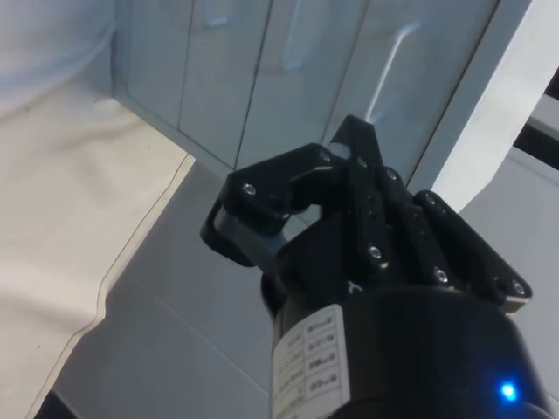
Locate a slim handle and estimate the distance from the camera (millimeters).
384,74, 360 millimeters

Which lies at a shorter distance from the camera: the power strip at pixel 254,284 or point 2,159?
no power strip in view

